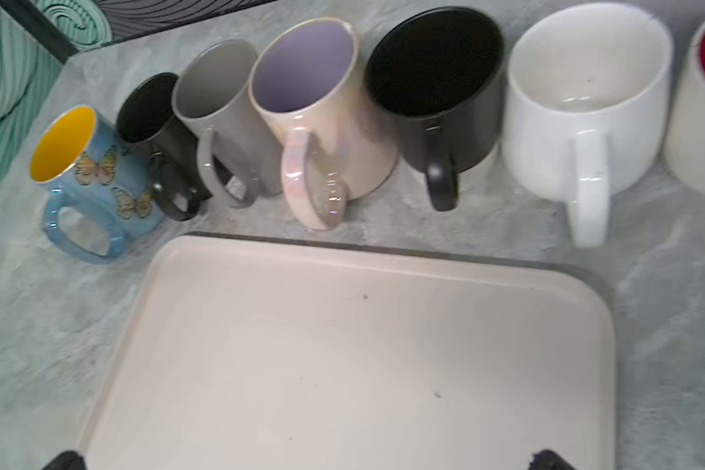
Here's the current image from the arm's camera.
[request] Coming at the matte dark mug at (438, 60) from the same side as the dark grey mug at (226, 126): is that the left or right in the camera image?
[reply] left
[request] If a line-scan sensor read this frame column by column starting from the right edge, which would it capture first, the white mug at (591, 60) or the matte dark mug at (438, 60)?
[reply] the white mug
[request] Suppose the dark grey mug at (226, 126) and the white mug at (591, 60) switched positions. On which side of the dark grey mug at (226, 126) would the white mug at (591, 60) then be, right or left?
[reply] left
